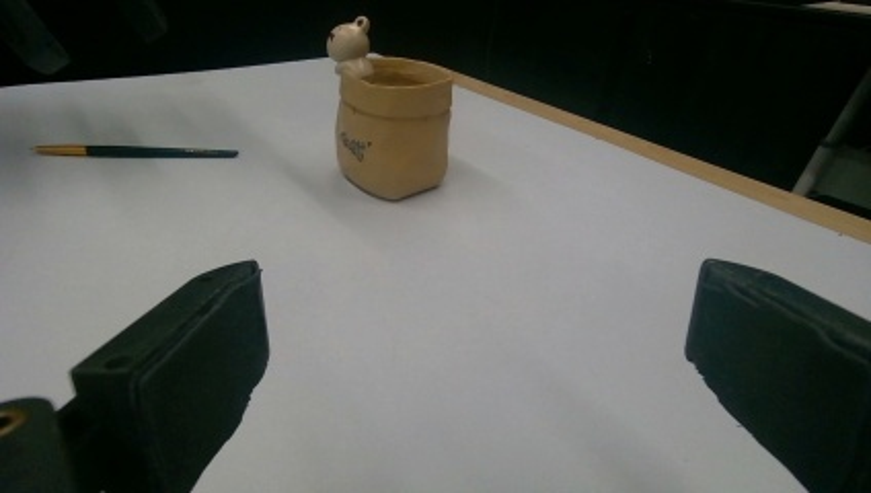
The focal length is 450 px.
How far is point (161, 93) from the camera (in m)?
0.459
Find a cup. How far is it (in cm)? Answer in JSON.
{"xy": [395, 130], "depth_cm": 27.9}
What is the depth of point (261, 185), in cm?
31.6
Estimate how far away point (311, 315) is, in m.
0.214
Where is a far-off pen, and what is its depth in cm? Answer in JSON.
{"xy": [138, 153], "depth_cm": 34.1}
